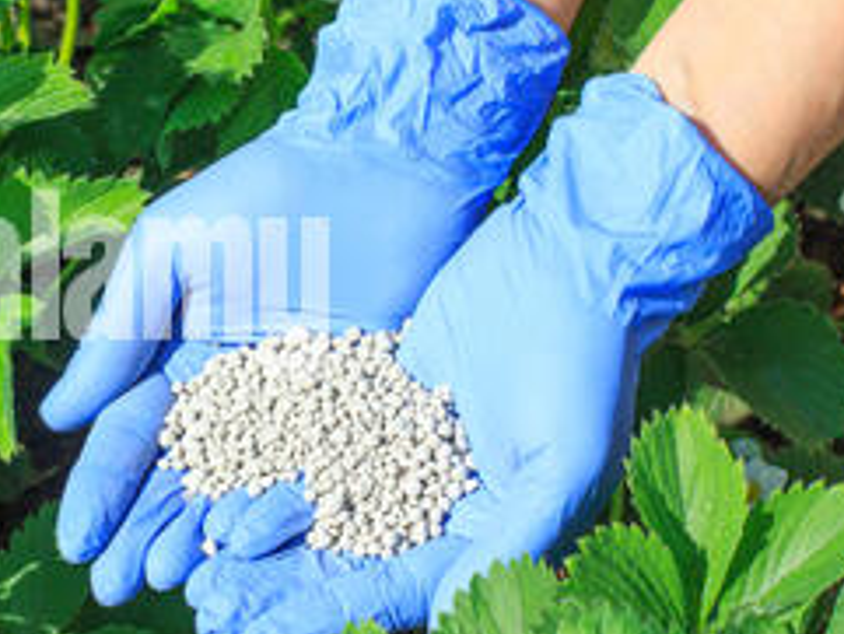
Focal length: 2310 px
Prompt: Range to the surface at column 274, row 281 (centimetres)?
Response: Approx. 76.6 cm.

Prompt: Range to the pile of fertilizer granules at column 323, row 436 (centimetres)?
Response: Approx. 74.8 cm.

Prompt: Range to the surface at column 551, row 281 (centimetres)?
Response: Approx. 73.6 cm.

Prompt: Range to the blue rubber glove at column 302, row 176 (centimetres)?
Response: Approx. 76.4 cm.

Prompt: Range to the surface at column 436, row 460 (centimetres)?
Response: Approx. 74.2 cm.

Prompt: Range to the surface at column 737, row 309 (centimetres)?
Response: Approx. 78.8 cm.

